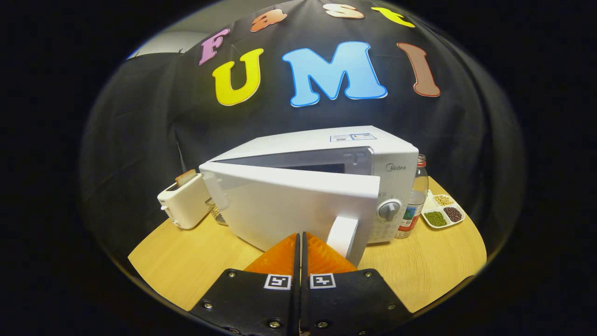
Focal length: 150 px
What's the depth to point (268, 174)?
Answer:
16.1 cm
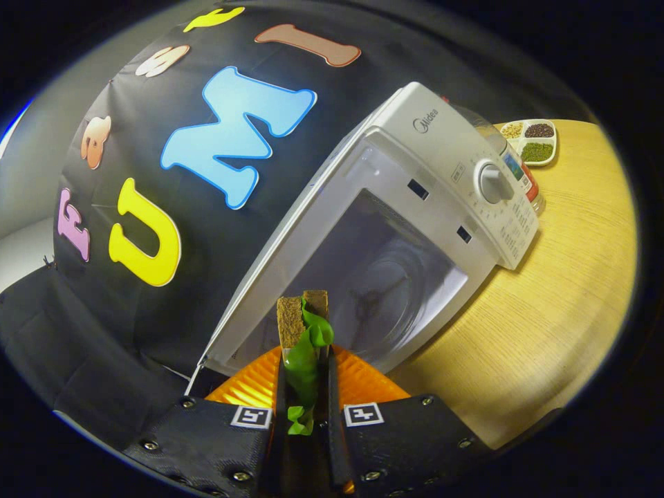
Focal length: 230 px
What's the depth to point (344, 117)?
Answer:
42.7 cm
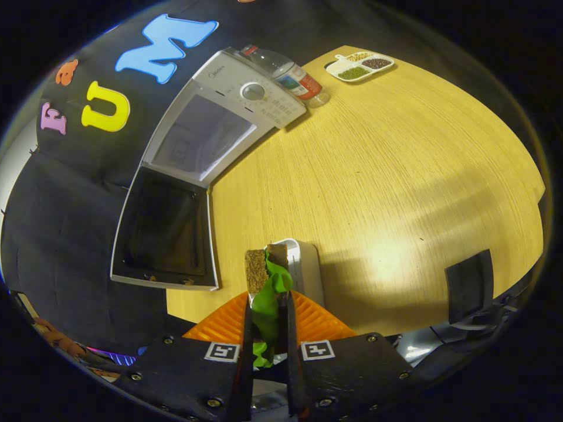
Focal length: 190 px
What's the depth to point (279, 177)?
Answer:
36.6 cm
